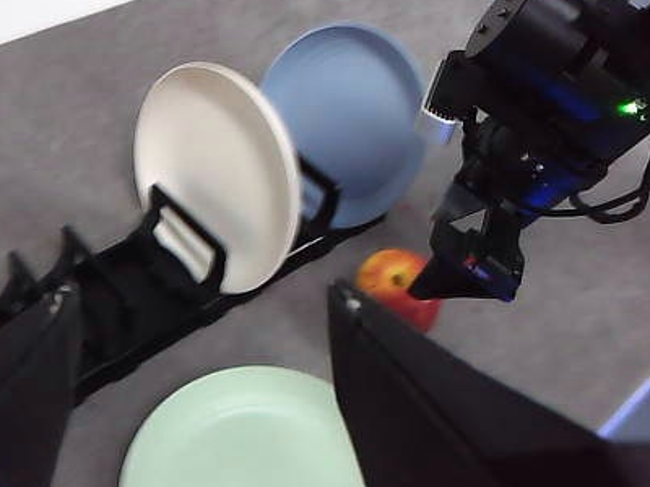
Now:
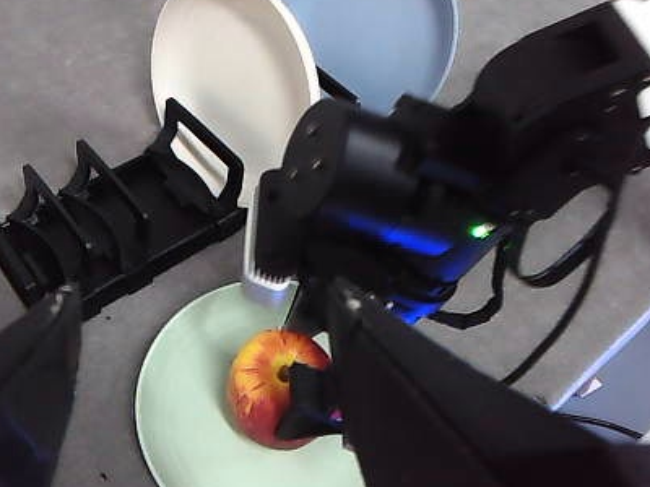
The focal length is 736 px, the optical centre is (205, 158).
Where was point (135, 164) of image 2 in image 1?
[120, 249]
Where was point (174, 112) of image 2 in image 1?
[158, 198]
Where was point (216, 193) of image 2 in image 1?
[200, 279]
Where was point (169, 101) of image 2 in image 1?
[153, 187]
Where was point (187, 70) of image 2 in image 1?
[171, 157]
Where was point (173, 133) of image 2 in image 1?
[156, 219]
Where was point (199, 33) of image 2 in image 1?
[182, 122]
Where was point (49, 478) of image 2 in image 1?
on the gripper
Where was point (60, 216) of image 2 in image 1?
hidden
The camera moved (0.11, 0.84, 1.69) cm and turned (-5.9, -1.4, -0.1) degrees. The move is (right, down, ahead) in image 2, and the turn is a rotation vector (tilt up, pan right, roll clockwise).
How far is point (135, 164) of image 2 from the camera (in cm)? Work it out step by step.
Match in image 1: (120, 249)
Lens distortion: small
Corrected for the turn = (120, 249) rotated by (5.9, 1.4, 0.1) degrees = (139, 172)
Disparity in y = 172 − 164 = 8 px, too small to triangulate
Estimated depth ≈ 67.6 cm
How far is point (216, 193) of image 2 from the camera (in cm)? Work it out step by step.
Match in image 1: (200, 279)
Lens distortion: small
Corrected for the turn = (200, 279) rotated by (5.9, 1.4, 0.1) degrees = (218, 202)
Disparity in y = 202 − 193 = 9 px, too small to triangulate
Estimated depth ≈ 64.5 cm
